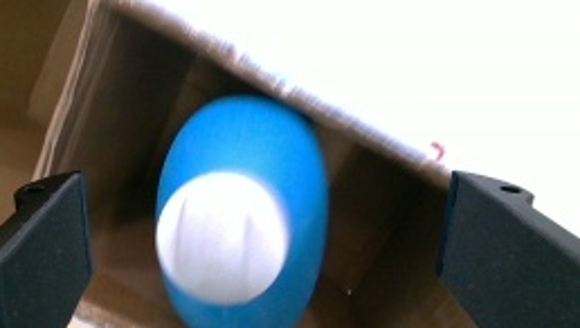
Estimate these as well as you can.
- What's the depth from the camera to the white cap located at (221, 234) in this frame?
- about 12.2cm
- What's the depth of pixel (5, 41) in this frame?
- about 26.2cm
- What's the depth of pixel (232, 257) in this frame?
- about 12.3cm
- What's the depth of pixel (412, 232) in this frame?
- about 27.4cm
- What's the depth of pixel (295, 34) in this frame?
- about 29.9cm
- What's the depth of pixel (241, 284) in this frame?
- about 12.5cm
